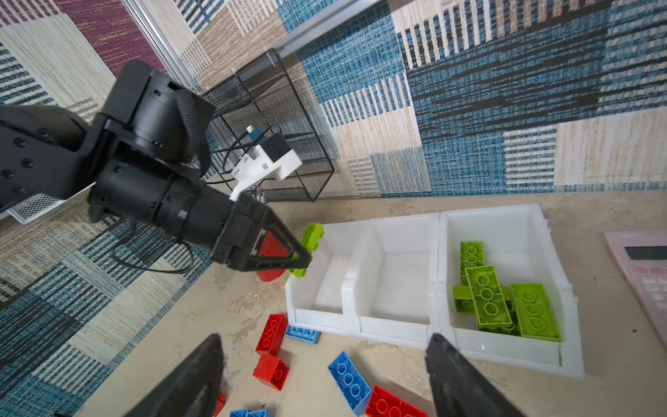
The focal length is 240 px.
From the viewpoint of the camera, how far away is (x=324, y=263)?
50.5cm

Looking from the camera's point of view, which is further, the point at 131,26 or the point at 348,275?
the point at 131,26

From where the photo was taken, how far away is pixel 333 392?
13.23 inches

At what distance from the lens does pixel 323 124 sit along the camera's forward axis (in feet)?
2.026

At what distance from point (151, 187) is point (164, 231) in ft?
0.126

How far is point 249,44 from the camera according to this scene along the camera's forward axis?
0.570 meters

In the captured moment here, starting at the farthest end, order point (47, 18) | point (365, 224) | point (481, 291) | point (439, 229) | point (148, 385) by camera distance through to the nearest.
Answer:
point (47, 18) > point (148, 385) > point (365, 224) > point (439, 229) > point (481, 291)

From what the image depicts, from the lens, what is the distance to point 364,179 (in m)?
0.661

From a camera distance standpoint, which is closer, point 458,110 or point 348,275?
point 348,275

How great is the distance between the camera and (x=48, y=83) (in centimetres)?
52.2

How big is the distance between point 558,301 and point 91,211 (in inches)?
17.40

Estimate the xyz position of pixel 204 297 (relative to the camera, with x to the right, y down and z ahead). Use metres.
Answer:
(-0.339, 0.220, 0.629)

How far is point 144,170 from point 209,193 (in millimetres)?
55

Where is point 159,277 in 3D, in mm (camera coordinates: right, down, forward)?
(-513, 191, 698)

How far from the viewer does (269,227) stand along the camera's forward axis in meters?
0.246

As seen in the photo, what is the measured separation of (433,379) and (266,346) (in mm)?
390

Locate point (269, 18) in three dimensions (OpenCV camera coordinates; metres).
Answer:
(-0.136, -0.375, 0.508)

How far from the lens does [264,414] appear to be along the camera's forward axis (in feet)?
1.092

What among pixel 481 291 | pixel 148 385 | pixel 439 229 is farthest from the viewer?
pixel 148 385

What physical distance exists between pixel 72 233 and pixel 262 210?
25.23 inches

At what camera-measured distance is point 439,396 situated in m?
0.085

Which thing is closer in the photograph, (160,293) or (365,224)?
(365,224)

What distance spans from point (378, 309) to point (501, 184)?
34.2cm
